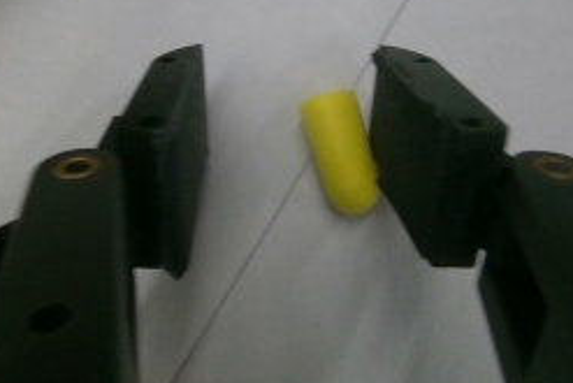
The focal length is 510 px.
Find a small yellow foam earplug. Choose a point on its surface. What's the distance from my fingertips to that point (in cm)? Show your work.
Where the fingertips would meet: pixel (277, 110), depth ≈ 10.8 cm
Small yellow foam earplug: pixel (332, 112), depth ≈ 10.1 cm
Ahead = object depth - fingertip depth = 10.1 - 10.8 = -0.7 cm
Right of the fingertips ≈ 1.1 cm
Down from the fingertips ≈ 0.1 cm
Total distance = √(ahead² + right² + down²) = √((-0.7)² + 1.1² + 0.1²) = 1.3 cm
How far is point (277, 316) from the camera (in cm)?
10.1
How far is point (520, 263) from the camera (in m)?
0.07
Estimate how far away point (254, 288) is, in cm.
10.3
